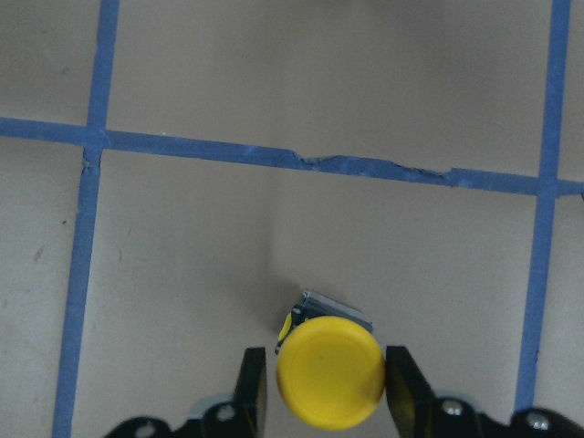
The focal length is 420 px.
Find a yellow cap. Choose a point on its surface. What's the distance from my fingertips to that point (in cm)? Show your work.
Where the fingertips would meet: at (325, 371), depth ≈ 16.0 cm
Yellow cap: at (331, 364), depth ≈ 14.4 cm
Ahead = object depth − fingertip depth = 14.4 − 16.0 = -1.6 cm
Right of the fingertips ≈ 0.1 cm
Down from the fingertips ≈ -0.8 cm
Total distance = √(ahead² + right² + down²) = √((-1.6)² + 0.1² + (-0.8)²) = 1.8 cm
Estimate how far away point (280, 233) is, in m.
0.221
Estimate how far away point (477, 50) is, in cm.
22.0
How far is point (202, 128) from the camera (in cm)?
22.0
